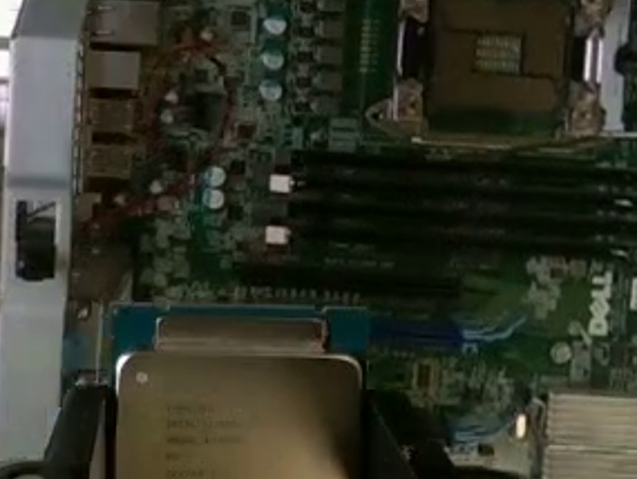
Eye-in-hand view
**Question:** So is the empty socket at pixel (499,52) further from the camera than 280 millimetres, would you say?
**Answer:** Yes.

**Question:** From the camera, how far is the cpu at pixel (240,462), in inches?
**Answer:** ~5.4 inches.

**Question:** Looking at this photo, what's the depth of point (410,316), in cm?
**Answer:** ~38.5 centimetres.

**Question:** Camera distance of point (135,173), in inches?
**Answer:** ~14.0 inches.

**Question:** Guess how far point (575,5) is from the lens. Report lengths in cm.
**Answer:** ~37.3 centimetres.

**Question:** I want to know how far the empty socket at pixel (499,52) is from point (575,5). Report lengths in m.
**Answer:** ~0.036 metres.

